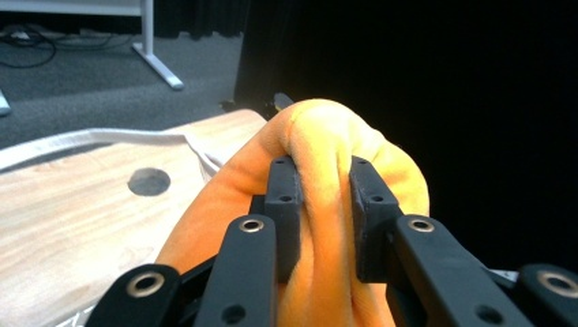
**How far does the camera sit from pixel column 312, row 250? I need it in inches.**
3.3

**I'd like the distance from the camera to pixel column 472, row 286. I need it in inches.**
2.1

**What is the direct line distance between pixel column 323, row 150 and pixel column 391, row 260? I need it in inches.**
1.5

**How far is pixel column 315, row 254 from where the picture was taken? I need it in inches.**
3.3

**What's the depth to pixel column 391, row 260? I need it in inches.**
2.9

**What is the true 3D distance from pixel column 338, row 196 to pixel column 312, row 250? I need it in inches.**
0.7

